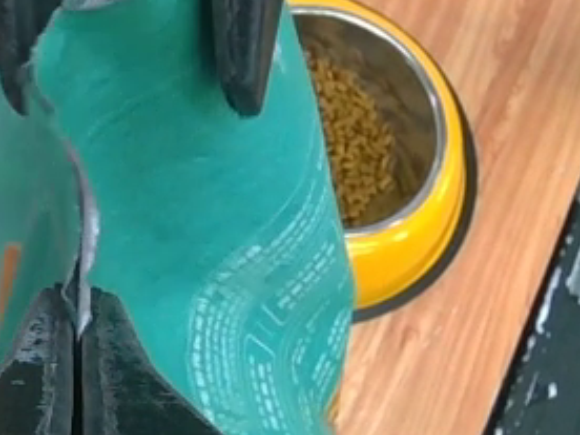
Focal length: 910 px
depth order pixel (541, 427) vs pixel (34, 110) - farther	pixel (541, 427)
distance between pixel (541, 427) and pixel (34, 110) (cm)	45.0
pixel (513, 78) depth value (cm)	61.6
